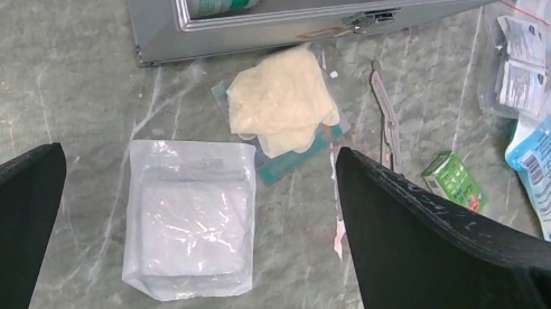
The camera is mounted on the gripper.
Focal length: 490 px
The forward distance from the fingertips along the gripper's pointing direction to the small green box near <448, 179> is 5.2 inches.
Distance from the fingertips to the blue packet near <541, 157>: 17.6 inches.
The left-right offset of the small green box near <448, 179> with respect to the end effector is 8.0 inches right.
